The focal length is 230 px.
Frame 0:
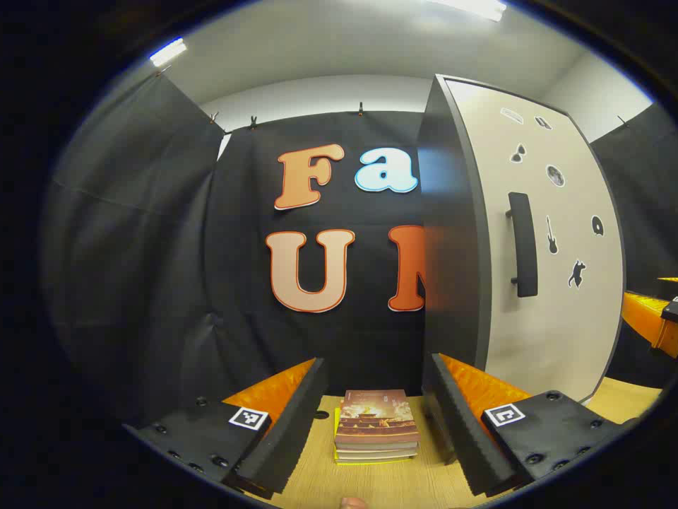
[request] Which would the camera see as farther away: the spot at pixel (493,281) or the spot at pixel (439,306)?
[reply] the spot at pixel (439,306)
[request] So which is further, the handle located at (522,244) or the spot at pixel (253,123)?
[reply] the spot at pixel (253,123)
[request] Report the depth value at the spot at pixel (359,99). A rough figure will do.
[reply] around 0.89 m
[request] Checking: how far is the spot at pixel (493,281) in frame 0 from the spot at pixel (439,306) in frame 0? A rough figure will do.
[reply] around 0.22 m
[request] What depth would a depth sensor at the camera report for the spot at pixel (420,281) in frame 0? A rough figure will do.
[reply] around 0.68 m
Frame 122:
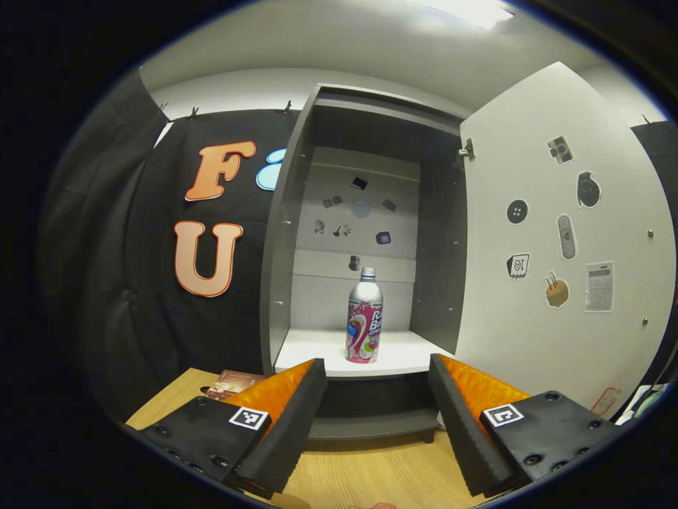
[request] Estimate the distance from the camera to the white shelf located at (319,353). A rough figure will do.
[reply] around 0.43 m
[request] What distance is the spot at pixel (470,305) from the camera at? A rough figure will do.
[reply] around 0.36 m
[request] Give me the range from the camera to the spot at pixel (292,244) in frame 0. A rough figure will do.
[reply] around 0.79 m
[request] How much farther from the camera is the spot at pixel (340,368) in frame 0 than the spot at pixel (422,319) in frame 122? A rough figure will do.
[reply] 0.15 m
